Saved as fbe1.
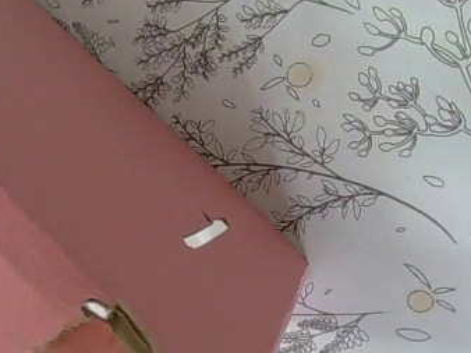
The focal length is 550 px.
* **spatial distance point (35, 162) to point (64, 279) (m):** 0.030
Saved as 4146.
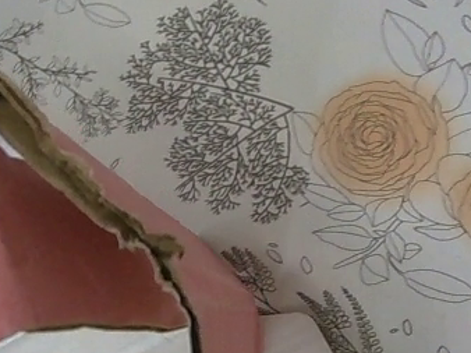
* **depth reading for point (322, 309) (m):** 0.167
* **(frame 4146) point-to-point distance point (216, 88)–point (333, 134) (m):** 0.044
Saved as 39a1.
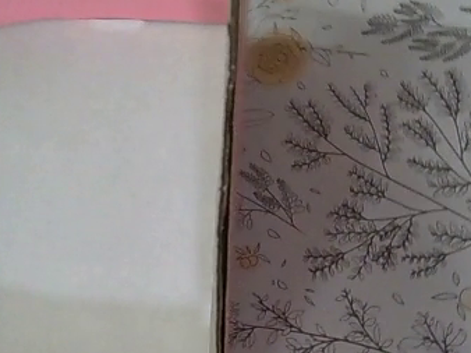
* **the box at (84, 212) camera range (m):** 0.248
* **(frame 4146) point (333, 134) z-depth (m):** 0.180
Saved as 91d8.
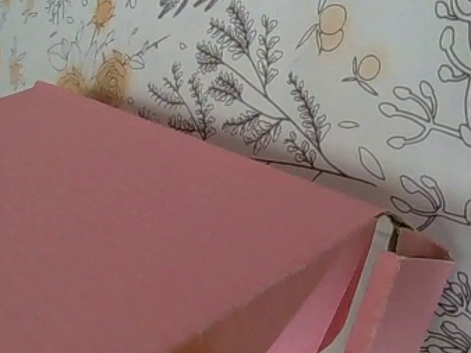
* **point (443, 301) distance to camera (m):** 0.128
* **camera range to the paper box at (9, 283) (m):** 0.107
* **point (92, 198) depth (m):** 0.141
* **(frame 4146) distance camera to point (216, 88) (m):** 0.192
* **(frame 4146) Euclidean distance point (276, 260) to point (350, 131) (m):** 0.048
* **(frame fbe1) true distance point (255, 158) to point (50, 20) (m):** 0.100
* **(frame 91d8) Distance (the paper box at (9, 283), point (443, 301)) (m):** 0.097
